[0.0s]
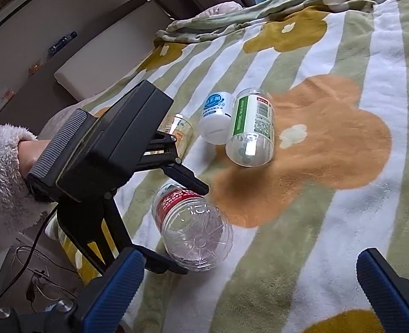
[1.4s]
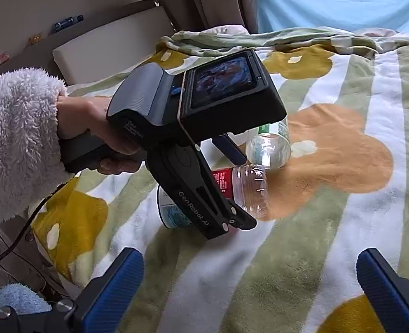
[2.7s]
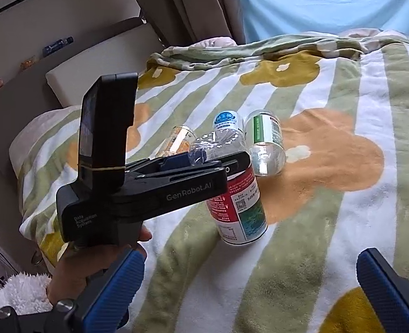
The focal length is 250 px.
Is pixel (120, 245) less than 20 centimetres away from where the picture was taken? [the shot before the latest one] no
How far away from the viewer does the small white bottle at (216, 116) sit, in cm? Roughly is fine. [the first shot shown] roughly 38 centimetres
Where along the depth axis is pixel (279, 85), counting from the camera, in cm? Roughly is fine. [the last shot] roughly 61 centimetres
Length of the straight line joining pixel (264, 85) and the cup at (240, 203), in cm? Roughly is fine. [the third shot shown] roughly 47 centimetres
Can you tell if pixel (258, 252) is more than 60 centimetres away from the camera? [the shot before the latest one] no
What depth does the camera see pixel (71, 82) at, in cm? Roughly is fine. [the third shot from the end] roughly 96 centimetres
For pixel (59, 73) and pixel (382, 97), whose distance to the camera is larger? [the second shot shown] pixel (59, 73)
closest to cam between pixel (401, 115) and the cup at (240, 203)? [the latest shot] the cup at (240, 203)
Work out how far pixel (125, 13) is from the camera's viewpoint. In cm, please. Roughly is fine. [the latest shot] roughly 125 centimetres
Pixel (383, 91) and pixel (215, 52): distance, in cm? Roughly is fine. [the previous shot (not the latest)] roughly 64 centimetres
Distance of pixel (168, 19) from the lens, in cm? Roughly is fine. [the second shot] roughly 124 centimetres
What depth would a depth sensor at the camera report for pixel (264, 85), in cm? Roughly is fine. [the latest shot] roughly 64 centimetres
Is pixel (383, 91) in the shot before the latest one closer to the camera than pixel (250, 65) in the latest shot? yes
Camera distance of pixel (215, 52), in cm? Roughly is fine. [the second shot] roughly 88 centimetres
